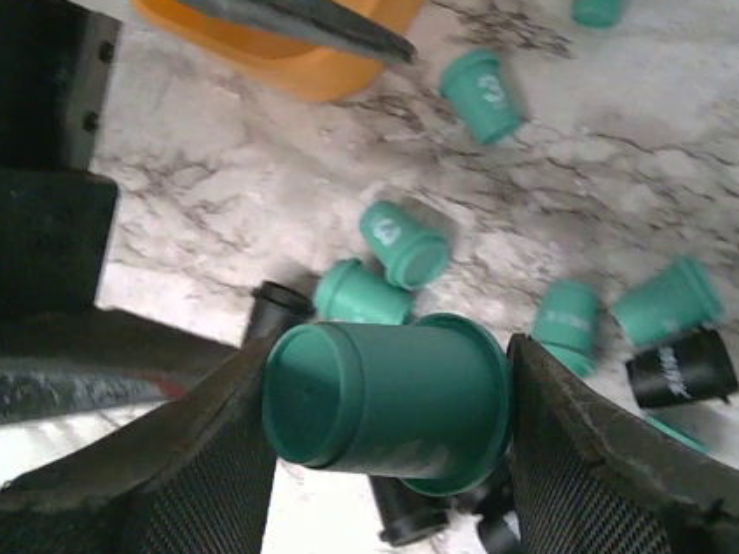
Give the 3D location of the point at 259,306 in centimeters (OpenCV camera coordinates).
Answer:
(-5.6, 1.5, 35.5)

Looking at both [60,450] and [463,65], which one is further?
[60,450]

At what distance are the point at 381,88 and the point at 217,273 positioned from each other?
0.474 feet

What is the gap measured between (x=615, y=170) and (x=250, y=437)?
30.5cm

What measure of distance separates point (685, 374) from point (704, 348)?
1.4cm

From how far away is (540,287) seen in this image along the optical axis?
0.348 meters

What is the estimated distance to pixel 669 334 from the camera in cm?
30.9

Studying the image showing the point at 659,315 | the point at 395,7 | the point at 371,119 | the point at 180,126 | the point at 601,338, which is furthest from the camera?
the point at 180,126

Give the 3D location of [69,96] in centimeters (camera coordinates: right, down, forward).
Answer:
(-7.8, -4.7, 18.2)

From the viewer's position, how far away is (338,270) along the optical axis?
34.8 centimetres

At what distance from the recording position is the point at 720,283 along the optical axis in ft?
1.056

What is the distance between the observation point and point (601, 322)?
1.097 ft

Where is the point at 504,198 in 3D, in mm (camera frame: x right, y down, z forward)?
(72, -42, 363)

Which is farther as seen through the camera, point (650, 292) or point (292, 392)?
point (650, 292)

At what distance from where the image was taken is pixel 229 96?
43.3cm

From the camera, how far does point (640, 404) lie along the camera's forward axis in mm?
304

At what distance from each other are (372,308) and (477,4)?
0.624ft

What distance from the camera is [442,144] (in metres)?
0.381

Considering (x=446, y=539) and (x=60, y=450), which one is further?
(x=60, y=450)

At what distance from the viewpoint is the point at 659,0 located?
0.366 meters

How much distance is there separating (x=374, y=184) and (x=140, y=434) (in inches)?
12.06

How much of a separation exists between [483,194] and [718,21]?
0.159 meters

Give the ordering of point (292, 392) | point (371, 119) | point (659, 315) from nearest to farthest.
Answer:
1. point (292, 392)
2. point (659, 315)
3. point (371, 119)
